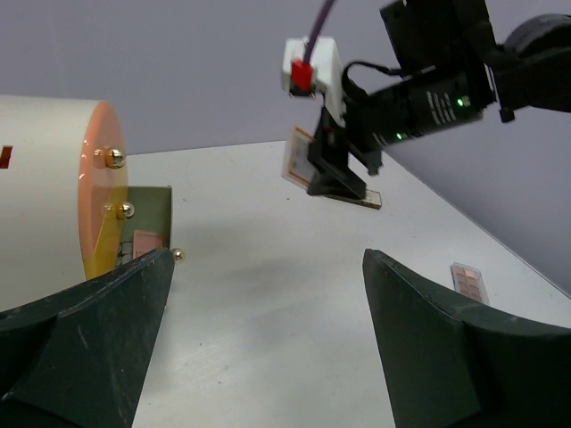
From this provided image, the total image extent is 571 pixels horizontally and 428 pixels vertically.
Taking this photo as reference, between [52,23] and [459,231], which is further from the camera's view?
[459,231]

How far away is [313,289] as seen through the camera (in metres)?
0.552

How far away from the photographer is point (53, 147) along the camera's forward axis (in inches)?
11.47

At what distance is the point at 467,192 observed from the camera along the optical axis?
0.855 meters

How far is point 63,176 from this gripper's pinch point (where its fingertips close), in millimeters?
224

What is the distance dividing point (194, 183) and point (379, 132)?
0.450m

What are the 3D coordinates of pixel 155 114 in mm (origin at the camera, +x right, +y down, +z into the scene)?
(-246, -206, 697)

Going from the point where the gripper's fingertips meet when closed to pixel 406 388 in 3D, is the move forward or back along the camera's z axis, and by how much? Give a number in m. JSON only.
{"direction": "back", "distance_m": 0.050}

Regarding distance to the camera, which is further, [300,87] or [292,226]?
[292,226]

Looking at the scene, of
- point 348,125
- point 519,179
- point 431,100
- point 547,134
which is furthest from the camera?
point 519,179

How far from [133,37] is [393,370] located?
65.8 cm

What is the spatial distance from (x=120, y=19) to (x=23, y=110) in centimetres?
33.5

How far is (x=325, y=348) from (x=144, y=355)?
39.5cm

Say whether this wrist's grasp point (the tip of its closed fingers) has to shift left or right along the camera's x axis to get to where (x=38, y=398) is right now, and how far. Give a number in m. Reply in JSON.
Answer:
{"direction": "left", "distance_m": 0.043}

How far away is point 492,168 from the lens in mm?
796

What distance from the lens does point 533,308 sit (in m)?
0.616

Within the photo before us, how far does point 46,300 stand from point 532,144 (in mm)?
882

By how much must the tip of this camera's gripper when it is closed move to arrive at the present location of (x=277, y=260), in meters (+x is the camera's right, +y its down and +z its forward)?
(0.004, 0.055, 0.434)

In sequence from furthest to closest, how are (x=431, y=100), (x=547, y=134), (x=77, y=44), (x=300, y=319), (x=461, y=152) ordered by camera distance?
1. (x=461, y=152)
2. (x=547, y=134)
3. (x=77, y=44)
4. (x=300, y=319)
5. (x=431, y=100)

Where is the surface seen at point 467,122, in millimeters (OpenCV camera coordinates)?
(161, -81, 297)

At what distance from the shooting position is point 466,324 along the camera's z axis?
0.070 m

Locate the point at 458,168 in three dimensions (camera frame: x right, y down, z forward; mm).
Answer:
(446, -121, 866)

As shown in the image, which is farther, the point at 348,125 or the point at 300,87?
the point at 348,125

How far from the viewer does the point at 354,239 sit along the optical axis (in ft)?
2.180

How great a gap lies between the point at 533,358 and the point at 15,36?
69.4 centimetres

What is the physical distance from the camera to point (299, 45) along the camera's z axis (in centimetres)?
30.5

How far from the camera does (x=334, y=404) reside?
0.423 metres
